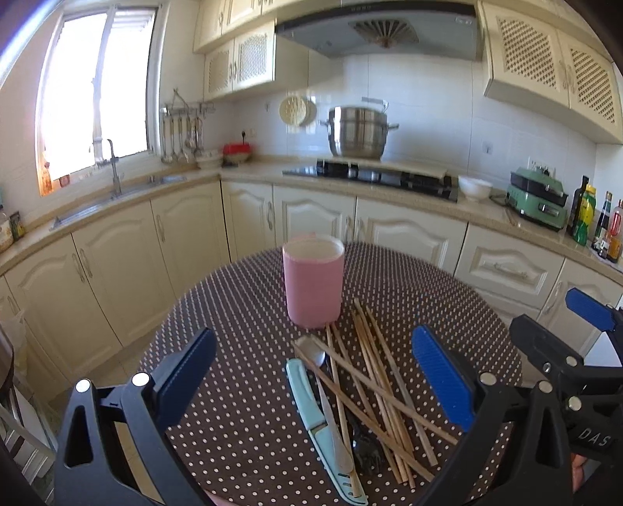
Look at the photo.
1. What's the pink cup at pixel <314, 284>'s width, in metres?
0.076
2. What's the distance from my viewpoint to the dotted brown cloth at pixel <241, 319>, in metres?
0.336
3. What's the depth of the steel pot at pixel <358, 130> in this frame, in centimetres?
92.0
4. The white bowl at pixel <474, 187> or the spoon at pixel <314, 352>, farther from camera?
white bowl
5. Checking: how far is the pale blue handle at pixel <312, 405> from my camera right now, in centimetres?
21.5
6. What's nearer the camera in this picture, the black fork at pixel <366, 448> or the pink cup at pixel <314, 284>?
black fork
